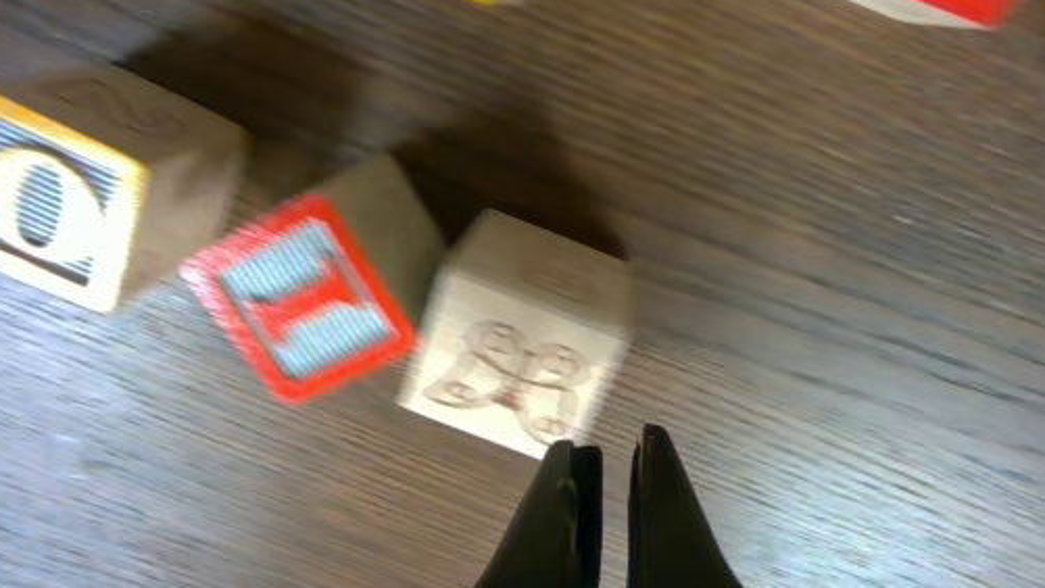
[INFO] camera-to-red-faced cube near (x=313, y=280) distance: 0.108 m.
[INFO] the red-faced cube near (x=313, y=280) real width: 0.040 m.
